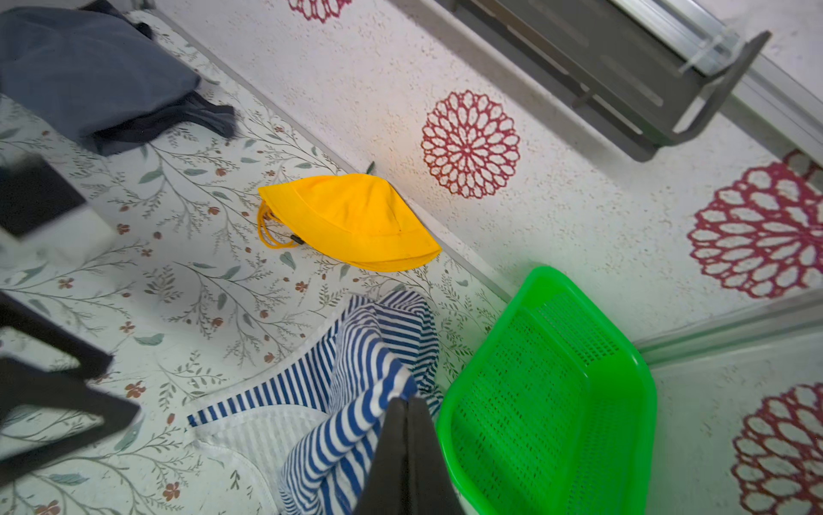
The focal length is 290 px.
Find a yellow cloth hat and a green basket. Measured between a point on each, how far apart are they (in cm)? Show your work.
Yellow cloth hat: pixel (349, 215), depth ~ 50.8 cm
Green basket: pixel (547, 421), depth ~ 47.4 cm
Difference in the image plane ~ 46.1 cm
Depth difference = 50.8 - 47.4 = 3.4 cm
Distance = sqrt(difference in the image plane**2 + depth difference**2) = sqrt(46.1**2 + 3.4**2) = 46.2 cm
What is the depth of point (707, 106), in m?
0.24
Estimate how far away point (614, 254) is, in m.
0.46
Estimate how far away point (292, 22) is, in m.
0.50
